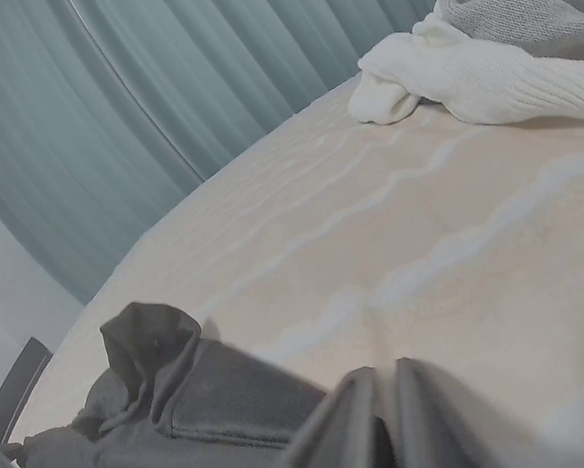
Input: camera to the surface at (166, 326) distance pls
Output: 16.8 centimeters.
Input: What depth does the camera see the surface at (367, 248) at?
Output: 14.1 centimeters.
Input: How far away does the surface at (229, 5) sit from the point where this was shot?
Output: 111.0 centimeters.
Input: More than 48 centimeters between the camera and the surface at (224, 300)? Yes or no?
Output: No.
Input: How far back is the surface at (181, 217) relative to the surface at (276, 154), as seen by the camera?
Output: 24.9 centimeters.
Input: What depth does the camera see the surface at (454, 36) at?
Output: 16.2 centimeters.
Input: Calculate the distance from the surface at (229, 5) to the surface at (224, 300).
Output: 141.0 centimeters.
